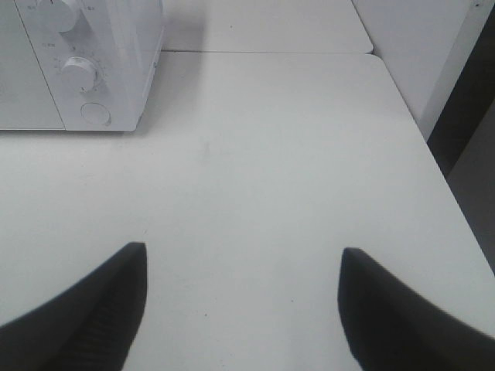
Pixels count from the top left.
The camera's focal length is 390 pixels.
**Question:** How far forward of the tool tip is the microwave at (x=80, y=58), along the tool axis (metres)? No need to be exact.
**Answer:** 0.35 metres.

**Question:** Estimate the left/right move needed to align the gripper with the microwave. Measure in metres. No need to be exact.
**Answer:** Left 0.18 metres.

